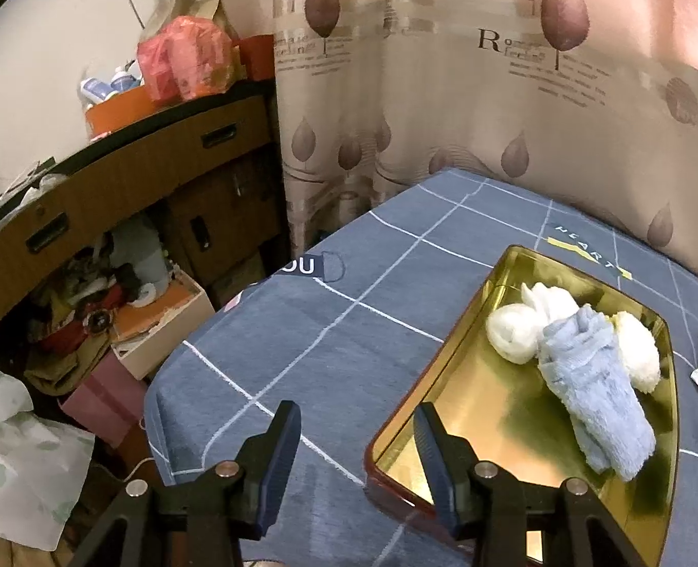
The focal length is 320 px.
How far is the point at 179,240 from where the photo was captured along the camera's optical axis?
689mm

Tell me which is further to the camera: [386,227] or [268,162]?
[268,162]

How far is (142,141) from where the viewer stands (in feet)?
1.52

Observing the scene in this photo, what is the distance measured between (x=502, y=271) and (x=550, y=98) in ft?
1.16

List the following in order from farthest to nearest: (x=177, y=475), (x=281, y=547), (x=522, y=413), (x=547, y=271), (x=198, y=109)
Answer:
1. (x=198, y=109)
2. (x=547, y=271)
3. (x=177, y=475)
4. (x=522, y=413)
5. (x=281, y=547)

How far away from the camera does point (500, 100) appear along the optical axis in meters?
0.42

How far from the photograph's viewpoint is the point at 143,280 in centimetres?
75.8

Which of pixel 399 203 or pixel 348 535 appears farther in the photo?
pixel 399 203

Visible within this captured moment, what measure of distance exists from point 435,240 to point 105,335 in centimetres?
76.3

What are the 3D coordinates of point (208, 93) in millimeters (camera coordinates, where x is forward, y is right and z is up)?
(547, -301, 423)

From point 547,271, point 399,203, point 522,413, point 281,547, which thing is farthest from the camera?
point 399,203

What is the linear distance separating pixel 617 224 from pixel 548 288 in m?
0.34

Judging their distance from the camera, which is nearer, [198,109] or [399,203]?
[399,203]

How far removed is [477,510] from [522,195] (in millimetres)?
528

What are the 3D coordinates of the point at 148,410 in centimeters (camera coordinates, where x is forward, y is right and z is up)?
(22.4, -18.1, -10.7)

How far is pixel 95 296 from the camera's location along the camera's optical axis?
2.019ft

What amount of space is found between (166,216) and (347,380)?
0.68 m

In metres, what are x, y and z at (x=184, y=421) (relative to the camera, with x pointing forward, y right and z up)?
(0.183, -0.117, -0.093)

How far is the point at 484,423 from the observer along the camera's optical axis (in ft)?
0.57

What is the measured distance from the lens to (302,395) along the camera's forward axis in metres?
0.20

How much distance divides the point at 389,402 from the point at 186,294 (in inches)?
28.11

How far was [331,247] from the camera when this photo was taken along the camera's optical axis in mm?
328

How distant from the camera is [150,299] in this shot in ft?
2.38
